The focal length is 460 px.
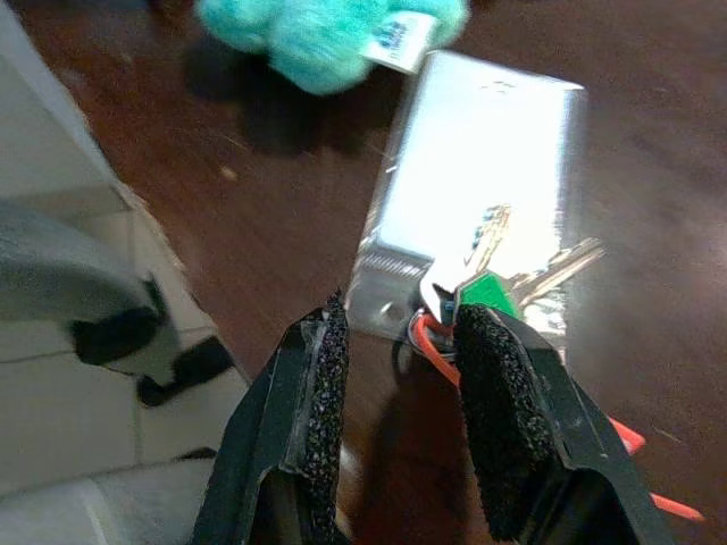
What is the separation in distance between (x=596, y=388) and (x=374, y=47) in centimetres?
11.8

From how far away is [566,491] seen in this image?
66 millimetres

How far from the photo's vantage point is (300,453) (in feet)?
0.217

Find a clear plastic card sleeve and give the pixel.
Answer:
(478,172)

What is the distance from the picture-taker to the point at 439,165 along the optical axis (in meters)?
0.152

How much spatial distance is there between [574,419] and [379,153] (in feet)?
0.349

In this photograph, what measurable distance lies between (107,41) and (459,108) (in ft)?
0.428

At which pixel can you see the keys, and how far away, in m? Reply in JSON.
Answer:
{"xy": [504, 284], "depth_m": 0.137}

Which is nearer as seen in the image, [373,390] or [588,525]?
[588,525]

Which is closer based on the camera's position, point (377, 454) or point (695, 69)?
point (377, 454)

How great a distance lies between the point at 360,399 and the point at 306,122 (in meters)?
0.094

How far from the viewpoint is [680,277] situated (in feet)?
0.481

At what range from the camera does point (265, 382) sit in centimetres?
7.9

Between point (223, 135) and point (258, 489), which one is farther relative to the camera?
point (223, 135)

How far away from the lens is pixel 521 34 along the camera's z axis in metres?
0.182

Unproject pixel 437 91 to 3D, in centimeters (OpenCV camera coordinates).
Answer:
(2.7, -6.3, 16.5)

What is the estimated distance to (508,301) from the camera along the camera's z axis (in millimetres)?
128

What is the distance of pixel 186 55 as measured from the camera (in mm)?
166

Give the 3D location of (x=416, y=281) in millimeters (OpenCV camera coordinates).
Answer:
(16, 4, 136)
